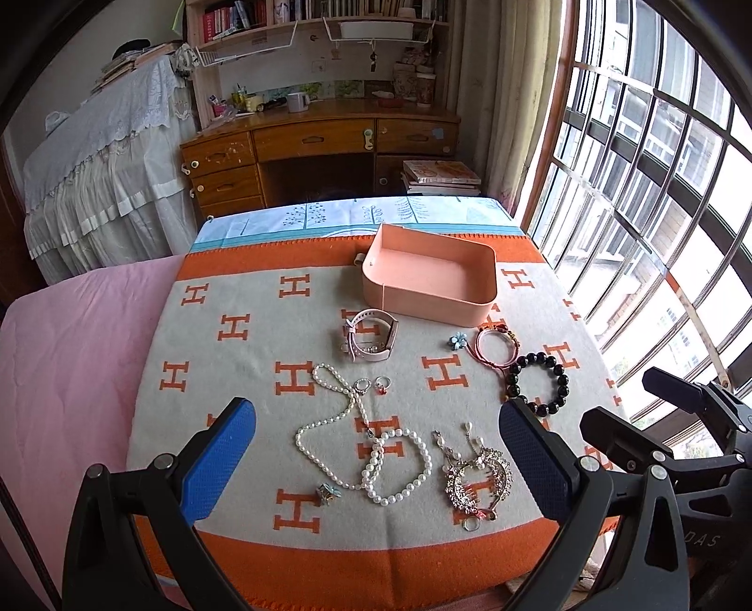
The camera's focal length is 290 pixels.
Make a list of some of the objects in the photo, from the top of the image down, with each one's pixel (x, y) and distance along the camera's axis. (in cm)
- white mug: [297, 102], 92.8 cm
- pink plastic box: [417, 274], 42.0 cm
- blue flower jewelry: [458, 341], 33.7 cm
- pink wristwatch: [383, 354], 32.0 cm
- silver ring: [361, 386], 31.4 cm
- black bead bracelet: [513, 390], 29.7 cm
- pearl bracelet: [369, 474], 25.3 cm
- blue flower jewelry: [326, 493], 23.0 cm
- silver ring: [471, 523], 21.8 cm

